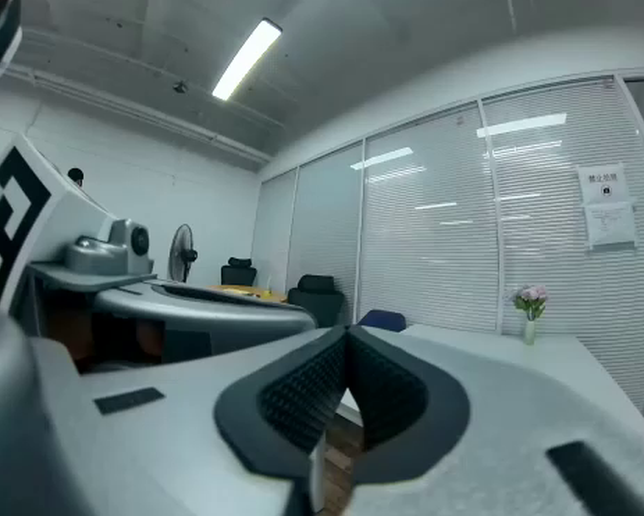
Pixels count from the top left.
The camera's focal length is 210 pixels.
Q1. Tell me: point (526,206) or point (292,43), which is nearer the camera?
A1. point (526,206)

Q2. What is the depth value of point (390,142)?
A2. 1.63 m

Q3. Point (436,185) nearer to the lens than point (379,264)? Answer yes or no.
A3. yes

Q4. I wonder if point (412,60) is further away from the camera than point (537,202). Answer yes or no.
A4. yes

